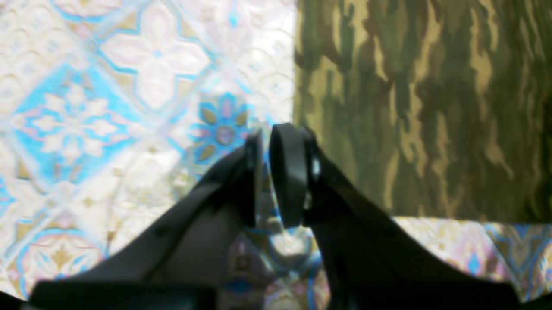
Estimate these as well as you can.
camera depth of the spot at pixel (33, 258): 189 millimeters
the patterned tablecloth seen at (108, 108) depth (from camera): 198 millimeters
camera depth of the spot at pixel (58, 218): 192 millimeters
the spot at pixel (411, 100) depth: 226 millimeters
